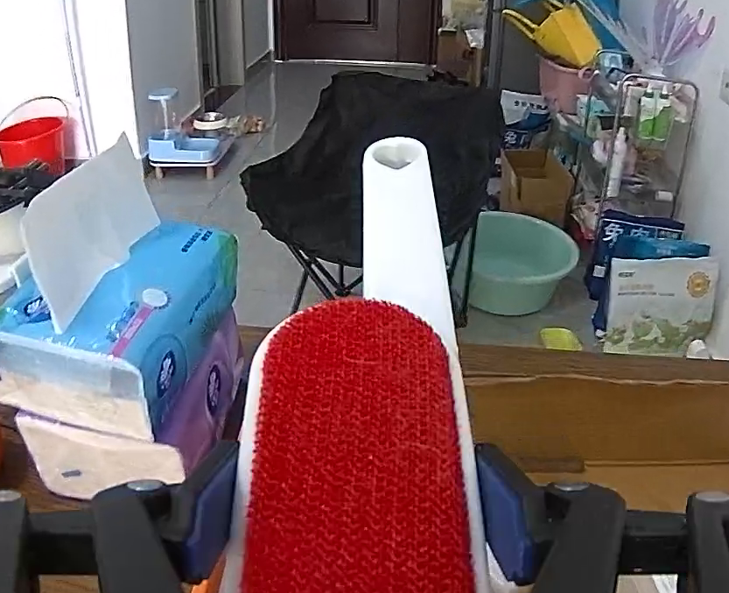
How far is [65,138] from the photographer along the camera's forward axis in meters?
2.565

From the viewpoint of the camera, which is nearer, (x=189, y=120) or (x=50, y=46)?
(x=50, y=46)

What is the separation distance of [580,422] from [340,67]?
14.098 ft

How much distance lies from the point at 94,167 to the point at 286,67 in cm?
420.8

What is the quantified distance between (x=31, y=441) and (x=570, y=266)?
5.324ft

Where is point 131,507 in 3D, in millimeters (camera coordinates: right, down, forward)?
(-35, 32, 92)

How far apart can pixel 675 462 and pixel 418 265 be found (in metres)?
0.286

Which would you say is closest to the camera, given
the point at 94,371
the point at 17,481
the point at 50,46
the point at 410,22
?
the point at 94,371

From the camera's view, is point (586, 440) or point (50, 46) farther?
point (50, 46)

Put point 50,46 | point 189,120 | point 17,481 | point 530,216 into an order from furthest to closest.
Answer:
point 189,120 > point 50,46 > point 530,216 > point 17,481

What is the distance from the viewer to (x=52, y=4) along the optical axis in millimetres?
2237

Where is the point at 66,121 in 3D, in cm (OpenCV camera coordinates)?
(-126.7, -74.6, 252.3)

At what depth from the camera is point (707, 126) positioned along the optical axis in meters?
1.625

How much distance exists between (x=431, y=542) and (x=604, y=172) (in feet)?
6.424

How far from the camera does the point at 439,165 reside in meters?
1.539

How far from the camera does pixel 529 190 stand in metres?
2.049

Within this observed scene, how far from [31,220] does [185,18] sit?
120.73 inches

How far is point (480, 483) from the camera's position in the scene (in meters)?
0.126

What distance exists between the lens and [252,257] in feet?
6.940

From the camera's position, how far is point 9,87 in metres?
2.439

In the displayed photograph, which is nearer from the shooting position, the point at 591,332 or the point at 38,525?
the point at 38,525

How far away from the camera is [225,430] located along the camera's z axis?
15.49 inches

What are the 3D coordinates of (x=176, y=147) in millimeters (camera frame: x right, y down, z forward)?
(-780, -617, 2599)
